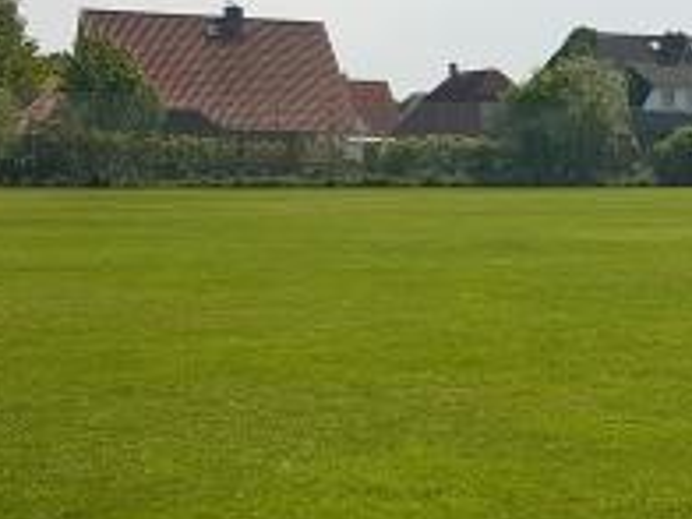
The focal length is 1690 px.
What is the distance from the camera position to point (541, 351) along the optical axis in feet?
39.8

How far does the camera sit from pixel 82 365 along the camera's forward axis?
38.8ft

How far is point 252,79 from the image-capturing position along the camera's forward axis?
262 ft

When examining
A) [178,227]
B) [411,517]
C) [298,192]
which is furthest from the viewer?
[298,192]

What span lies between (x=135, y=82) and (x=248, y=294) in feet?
158

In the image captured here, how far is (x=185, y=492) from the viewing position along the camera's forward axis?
7.82 m

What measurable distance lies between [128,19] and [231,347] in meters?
70.9

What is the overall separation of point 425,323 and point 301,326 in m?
1.01

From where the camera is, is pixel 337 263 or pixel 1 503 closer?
pixel 1 503

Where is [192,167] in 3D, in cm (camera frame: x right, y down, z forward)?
(-471, -286, 5379)

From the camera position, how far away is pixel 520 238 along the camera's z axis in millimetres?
25846

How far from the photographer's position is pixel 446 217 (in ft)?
109

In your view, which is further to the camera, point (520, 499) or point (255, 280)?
point (255, 280)

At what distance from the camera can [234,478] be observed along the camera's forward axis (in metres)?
8.07

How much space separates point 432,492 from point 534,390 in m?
2.84

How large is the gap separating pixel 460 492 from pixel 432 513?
1.32 feet

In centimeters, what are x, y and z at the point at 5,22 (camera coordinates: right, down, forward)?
(-1189, -836, 6182)

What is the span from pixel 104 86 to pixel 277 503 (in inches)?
2241

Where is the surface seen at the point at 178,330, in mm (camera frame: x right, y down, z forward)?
(-1312, 561, 13744)

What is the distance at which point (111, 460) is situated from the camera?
336 inches

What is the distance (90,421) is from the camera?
9.63 meters

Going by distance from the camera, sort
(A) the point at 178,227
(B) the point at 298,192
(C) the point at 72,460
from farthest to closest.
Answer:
(B) the point at 298,192 → (A) the point at 178,227 → (C) the point at 72,460

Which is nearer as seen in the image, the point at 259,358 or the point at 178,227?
the point at 259,358
